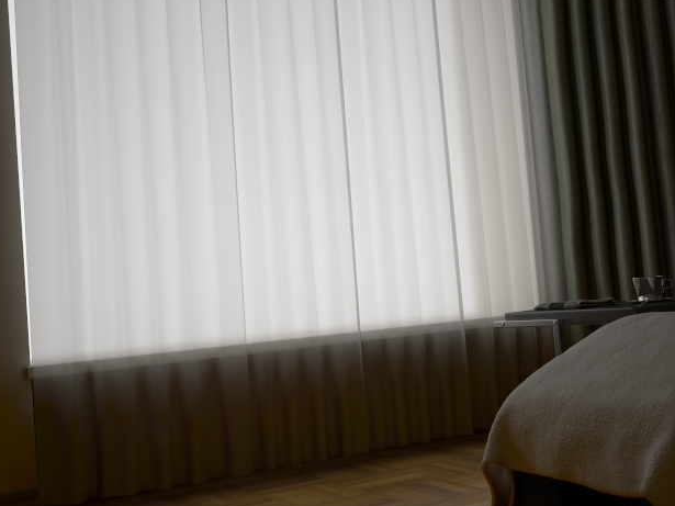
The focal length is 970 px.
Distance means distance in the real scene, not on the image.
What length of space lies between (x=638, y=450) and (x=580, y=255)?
214 cm

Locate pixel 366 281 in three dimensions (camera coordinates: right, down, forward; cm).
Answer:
(11, 11, 364)

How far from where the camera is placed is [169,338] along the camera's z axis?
329 centimetres

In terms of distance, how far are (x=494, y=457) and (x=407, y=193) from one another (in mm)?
1611

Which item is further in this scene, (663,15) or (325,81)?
(663,15)

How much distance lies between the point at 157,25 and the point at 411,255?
1.25m

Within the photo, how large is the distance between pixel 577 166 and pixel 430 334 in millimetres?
962

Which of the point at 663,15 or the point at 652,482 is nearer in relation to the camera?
the point at 652,482

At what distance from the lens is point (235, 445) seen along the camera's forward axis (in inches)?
131

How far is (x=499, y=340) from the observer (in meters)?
3.92

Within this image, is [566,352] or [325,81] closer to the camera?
[566,352]

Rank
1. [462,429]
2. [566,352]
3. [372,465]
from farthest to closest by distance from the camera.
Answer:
[462,429], [372,465], [566,352]

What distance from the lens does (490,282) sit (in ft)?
12.8

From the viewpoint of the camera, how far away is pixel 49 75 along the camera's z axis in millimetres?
3153

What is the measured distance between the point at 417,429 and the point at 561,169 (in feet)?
4.09

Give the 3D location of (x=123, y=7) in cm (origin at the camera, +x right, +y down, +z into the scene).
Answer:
(-72, -83, 330)

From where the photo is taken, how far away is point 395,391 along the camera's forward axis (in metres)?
3.64

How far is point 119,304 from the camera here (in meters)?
3.18

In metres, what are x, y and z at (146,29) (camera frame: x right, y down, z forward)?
(-0.65, -0.76, 3.32)

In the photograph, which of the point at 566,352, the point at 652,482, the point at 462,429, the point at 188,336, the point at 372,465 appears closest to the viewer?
the point at 652,482

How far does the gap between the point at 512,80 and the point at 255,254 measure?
4.57ft

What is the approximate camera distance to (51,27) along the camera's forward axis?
316 cm

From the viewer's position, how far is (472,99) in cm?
393
